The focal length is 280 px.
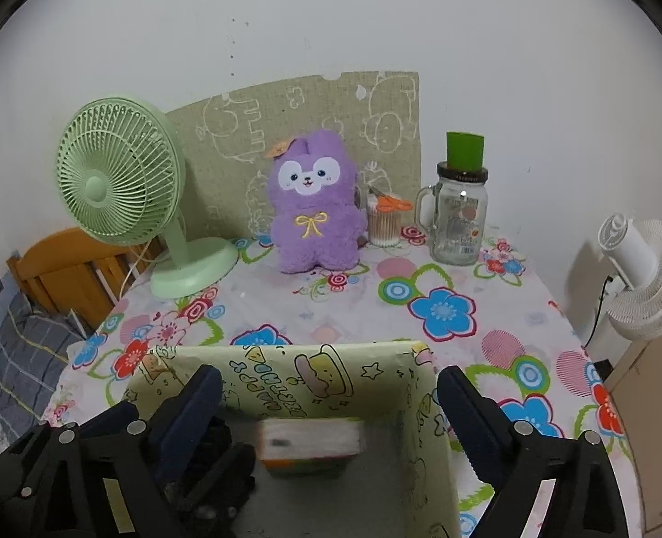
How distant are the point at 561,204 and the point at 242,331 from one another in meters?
0.665

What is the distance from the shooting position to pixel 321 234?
15.09 inches

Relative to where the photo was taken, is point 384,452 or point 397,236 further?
point 397,236

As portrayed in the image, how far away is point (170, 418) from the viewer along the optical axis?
69mm

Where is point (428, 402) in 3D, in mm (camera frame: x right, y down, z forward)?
(51, 68, 127)

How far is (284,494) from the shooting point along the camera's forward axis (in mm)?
155

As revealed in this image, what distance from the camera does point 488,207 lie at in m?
0.480

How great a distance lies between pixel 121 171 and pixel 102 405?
283 mm

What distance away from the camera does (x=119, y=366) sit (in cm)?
28.0

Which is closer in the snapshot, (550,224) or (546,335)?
(546,335)

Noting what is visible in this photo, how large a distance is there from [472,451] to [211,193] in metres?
0.558

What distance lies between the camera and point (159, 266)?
45.2 centimetres

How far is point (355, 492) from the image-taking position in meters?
0.154

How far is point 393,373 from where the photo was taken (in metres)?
0.167

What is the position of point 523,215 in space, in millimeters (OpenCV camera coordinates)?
(400, -120, 478)

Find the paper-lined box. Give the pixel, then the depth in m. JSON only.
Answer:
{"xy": [379, 375], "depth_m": 0.167}

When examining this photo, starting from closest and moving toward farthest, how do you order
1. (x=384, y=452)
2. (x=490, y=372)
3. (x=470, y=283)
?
(x=384, y=452), (x=490, y=372), (x=470, y=283)

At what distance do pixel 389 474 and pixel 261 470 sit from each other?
9.9cm
